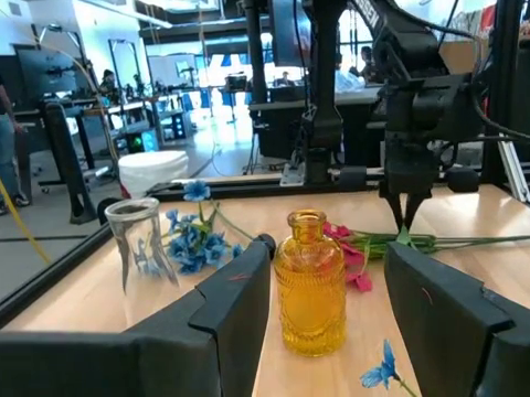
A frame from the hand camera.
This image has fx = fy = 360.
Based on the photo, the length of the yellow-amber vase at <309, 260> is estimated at 13 centimetres.
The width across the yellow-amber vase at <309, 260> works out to 6 centimetres.
